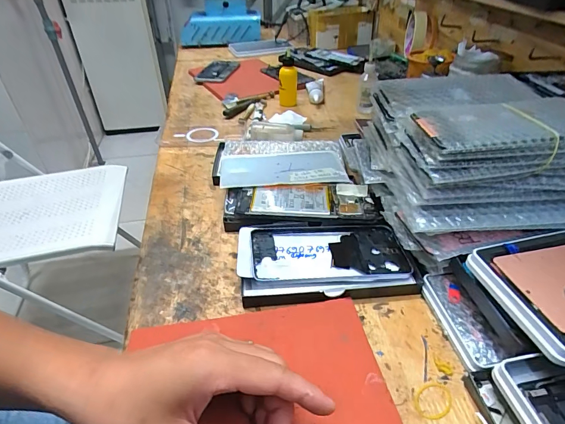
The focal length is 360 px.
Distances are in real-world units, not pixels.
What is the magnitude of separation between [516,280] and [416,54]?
1.696 feet

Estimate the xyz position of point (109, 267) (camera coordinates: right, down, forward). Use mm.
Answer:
(-626, 199, 1303)

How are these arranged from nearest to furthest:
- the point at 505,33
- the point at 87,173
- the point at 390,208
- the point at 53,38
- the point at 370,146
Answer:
the point at 390,208 → the point at 370,146 → the point at 505,33 → the point at 87,173 → the point at 53,38

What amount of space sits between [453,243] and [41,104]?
1.674 metres

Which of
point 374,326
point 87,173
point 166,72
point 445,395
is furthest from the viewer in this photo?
point 166,72

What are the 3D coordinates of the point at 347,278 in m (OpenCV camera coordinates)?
(0.065, 0.066, 0.358)

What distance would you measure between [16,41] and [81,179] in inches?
26.61

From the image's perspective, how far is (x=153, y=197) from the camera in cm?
48.3

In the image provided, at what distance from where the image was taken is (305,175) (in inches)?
18.67

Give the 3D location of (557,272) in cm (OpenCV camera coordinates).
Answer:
(21.3, 4.7, 27.9)

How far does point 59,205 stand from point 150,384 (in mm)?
875

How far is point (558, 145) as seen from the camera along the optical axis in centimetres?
30.3

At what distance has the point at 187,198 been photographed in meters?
0.481

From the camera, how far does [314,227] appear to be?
0.410m

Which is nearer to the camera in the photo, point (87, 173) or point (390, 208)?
point (390, 208)

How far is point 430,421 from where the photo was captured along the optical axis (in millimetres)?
265

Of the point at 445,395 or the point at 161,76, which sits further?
the point at 161,76

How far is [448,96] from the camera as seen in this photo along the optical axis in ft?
1.250

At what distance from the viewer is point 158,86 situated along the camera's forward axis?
5.969ft

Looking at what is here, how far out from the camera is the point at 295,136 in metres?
0.574

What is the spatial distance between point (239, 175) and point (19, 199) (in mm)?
782

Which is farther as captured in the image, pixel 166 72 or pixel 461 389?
pixel 166 72

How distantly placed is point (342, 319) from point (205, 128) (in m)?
0.432
